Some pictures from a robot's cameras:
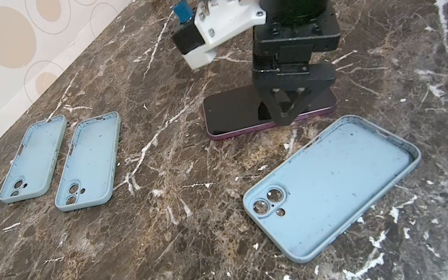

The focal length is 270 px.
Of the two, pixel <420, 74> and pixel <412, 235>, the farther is pixel <420, 74>.
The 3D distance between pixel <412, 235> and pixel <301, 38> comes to 16.7 cm.
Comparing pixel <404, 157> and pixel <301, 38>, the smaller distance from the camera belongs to pixel <301, 38>.
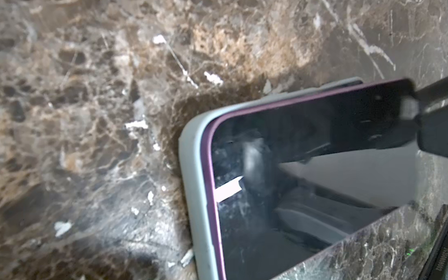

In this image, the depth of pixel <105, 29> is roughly 8.7 cm.
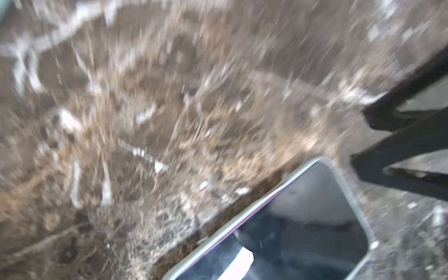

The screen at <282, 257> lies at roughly 18.1 cm from the camera.
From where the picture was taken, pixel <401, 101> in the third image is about 18.1 cm away.
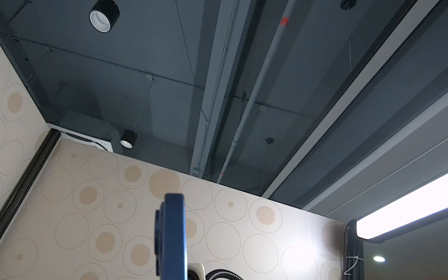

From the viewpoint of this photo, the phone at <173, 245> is 8.5 cm away.
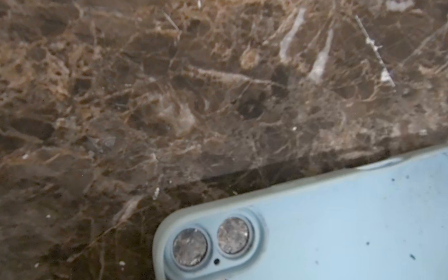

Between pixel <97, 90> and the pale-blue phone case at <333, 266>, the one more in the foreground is pixel <97, 90>.
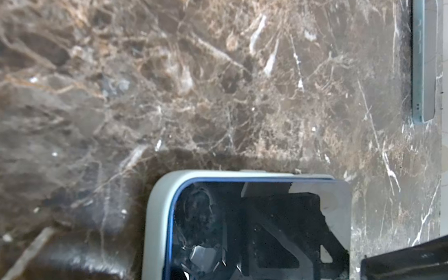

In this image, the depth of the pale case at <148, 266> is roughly 9.0 cm.
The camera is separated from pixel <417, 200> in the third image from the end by 71.1 cm.
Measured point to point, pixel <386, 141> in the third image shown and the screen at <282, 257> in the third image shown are 8.5 cm apart.
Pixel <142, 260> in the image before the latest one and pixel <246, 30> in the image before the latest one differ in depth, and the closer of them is pixel <142, 260> in the image before the latest one.
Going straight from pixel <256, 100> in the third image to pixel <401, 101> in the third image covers 8.3 cm.
